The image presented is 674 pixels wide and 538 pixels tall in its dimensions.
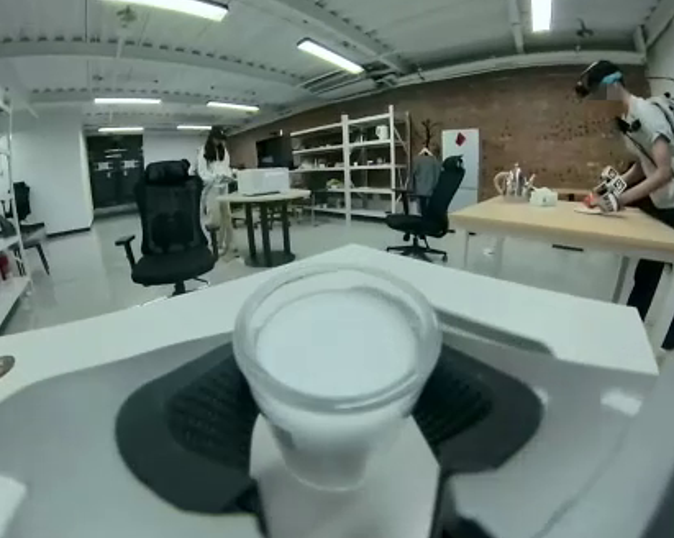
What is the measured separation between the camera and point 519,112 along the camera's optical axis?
196.8 cm

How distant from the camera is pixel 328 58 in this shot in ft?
5.938

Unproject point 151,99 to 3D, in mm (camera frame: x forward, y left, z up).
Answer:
(2304, 2504, 2108)

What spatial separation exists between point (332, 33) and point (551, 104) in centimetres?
243.4

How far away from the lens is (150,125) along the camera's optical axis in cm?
338.7

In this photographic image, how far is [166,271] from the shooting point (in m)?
0.939

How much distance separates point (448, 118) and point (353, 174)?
1588mm

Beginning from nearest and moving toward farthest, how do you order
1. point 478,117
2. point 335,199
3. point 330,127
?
point 478,117
point 330,127
point 335,199

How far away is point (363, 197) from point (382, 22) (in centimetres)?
240.5

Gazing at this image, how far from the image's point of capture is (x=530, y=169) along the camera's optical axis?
214.2 cm

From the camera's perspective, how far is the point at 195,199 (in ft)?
3.954

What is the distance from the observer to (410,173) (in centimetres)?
291.8

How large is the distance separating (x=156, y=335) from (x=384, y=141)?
3.017 m

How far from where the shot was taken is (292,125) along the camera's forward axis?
160.53 inches

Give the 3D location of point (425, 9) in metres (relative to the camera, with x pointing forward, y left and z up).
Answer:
(1.282, -0.765, 2.119)

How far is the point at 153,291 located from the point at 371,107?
11.196 feet

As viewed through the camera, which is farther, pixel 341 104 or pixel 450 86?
pixel 341 104

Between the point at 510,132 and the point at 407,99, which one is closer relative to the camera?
the point at 510,132

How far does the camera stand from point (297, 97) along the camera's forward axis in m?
3.531

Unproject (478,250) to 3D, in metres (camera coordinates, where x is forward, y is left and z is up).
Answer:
(1.997, -1.230, 0.127)

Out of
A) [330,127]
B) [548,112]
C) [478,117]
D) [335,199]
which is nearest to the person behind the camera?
[548,112]

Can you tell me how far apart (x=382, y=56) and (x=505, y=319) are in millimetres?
2941
